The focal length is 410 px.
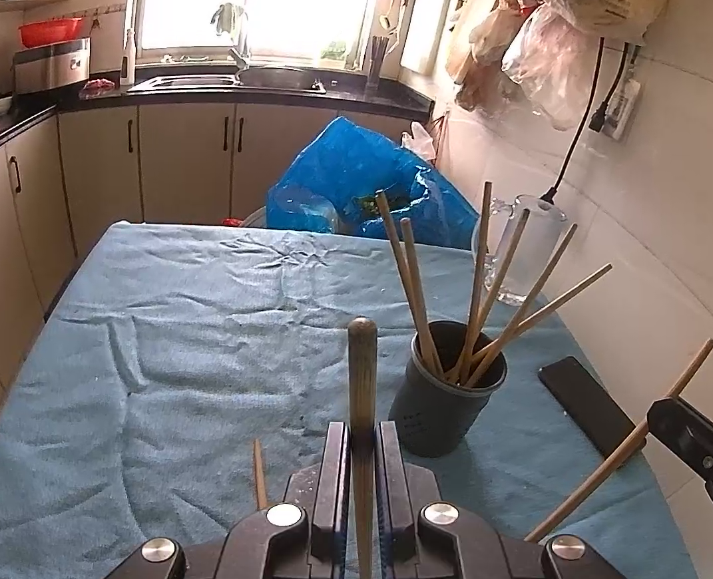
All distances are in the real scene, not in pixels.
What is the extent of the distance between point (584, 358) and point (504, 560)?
54.3 cm

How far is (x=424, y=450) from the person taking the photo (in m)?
0.34

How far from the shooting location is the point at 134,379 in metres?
0.35

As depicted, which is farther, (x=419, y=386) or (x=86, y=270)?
(x=86, y=270)

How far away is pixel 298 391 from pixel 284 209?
0.49 m

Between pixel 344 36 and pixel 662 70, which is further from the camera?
pixel 344 36

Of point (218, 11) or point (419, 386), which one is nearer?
point (419, 386)

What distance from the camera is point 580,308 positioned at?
684mm

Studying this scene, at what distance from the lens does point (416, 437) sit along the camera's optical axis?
0.34 m

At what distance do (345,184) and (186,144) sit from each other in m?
0.83

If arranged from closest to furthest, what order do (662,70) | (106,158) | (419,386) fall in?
(419,386) < (662,70) < (106,158)

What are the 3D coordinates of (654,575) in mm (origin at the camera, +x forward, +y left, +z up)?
(244, -295, -271)

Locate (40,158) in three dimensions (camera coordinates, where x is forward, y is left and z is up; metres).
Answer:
(1.093, 1.126, 0.505)

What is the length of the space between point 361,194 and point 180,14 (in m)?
1.58

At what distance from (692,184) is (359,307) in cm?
52.7

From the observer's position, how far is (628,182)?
1.860 feet

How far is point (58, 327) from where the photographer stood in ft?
1.24

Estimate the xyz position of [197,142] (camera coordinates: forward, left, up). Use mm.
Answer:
(1361, 581, 549)

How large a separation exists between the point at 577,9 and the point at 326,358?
0.65 m

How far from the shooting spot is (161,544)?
0.206 feet

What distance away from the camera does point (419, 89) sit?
154.5cm

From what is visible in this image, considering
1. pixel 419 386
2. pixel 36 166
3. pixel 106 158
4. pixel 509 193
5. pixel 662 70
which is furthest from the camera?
pixel 106 158

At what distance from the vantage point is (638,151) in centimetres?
53.8
